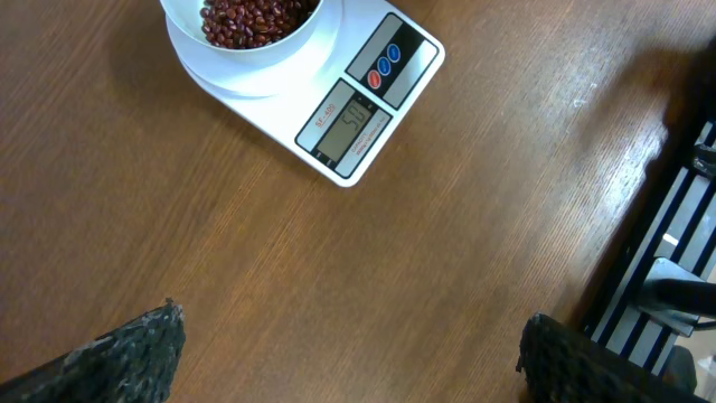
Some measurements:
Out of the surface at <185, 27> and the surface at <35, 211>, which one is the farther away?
The surface at <35, 211>
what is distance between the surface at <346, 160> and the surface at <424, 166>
7.1 centimeters
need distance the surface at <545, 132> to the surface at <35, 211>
45.6 centimeters
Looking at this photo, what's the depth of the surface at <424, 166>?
32.1 centimeters
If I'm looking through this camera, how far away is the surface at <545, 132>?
32.5 centimeters
